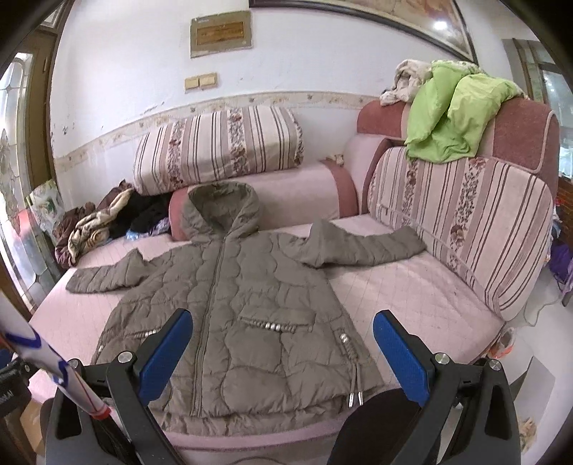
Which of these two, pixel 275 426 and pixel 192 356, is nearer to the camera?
pixel 275 426

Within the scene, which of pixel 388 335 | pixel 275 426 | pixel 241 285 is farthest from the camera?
pixel 241 285

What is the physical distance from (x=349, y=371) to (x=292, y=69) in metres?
1.26

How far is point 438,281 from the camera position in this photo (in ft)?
1.53

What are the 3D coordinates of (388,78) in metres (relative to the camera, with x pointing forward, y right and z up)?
(0.931, 0.638, 1.024)

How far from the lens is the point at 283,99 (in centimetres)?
94.2

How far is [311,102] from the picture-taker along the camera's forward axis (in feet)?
3.17

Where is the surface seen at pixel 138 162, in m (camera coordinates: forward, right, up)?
(0.795, -0.665, 0.385)

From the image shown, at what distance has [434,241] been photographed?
0.55 m

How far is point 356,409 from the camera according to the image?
234 millimetres

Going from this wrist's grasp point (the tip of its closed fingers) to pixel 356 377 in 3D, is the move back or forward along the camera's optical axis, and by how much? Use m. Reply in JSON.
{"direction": "forward", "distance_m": 0.134}

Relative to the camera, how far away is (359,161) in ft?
3.08

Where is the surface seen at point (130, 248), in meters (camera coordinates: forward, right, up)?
(0.763, -0.638, -0.008)

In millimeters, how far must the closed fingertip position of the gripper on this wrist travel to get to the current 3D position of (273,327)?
268

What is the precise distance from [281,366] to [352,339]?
0.12 meters

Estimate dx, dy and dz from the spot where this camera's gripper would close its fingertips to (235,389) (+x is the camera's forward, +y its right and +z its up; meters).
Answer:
(0.129, -0.068, -0.165)

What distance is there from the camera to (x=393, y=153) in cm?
73.8

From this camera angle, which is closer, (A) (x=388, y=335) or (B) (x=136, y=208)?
(A) (x=388, y=335)

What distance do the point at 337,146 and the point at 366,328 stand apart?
3.275 feet

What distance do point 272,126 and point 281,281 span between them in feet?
2.25

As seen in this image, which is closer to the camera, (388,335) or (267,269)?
(388,335)

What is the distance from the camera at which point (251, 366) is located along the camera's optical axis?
0.974ft

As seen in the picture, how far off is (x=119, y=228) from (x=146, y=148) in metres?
0.41

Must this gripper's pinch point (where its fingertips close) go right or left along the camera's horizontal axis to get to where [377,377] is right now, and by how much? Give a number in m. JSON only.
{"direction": "right", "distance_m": 0.134}

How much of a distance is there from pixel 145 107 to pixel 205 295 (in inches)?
42.54

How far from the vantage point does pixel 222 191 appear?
2.619ft

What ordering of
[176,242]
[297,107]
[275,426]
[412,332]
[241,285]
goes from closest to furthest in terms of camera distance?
[275,426] → [412,332] → [241,285] → [176,242] → [297,107]
